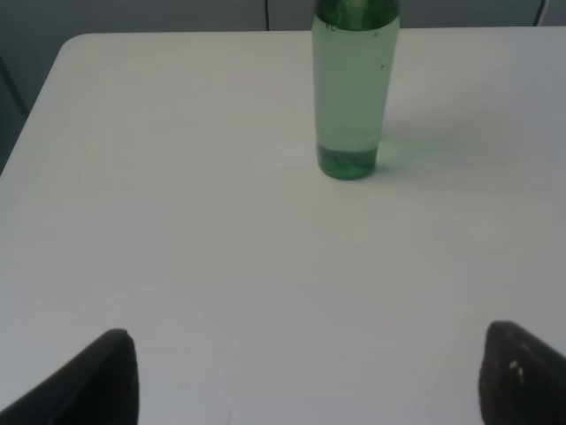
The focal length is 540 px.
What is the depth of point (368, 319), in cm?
38.7
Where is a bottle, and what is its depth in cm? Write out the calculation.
Position in the image: (353, 93)
Opposite edges: (314, 90), (387, 90)
Apparent size = 387 − 314 = 73 px
Physical size ≈ 5.6 cm
Depth = focal length × physical size ÷ apparent size = 540 × 5.6 ÷ 73 = 41.4 cm
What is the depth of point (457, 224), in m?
0.450
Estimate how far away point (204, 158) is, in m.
0.516
